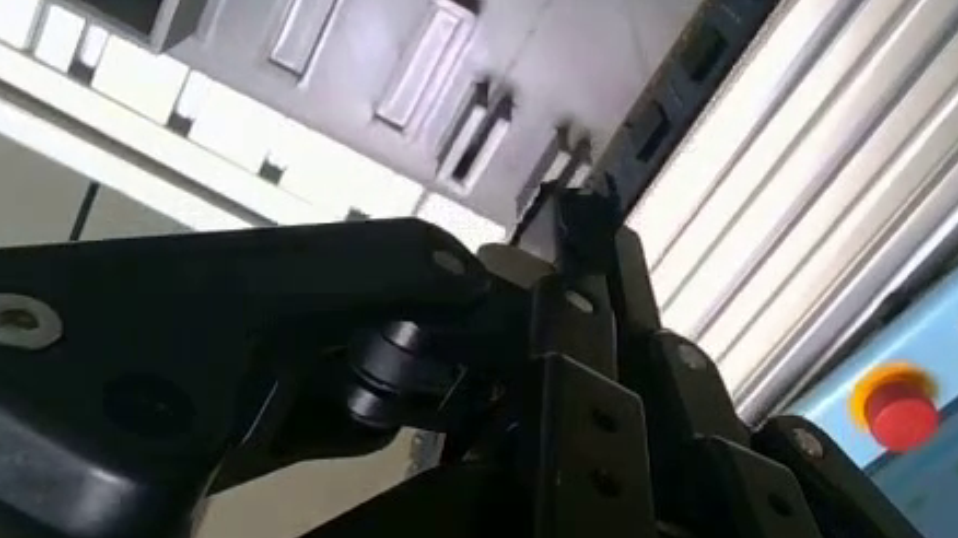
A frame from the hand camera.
The red button at (x=900, y=412) has a depth from the camera of 363 millimeters.
The breadth of the red button at (x=900, y=412) is about 29 millimeters.
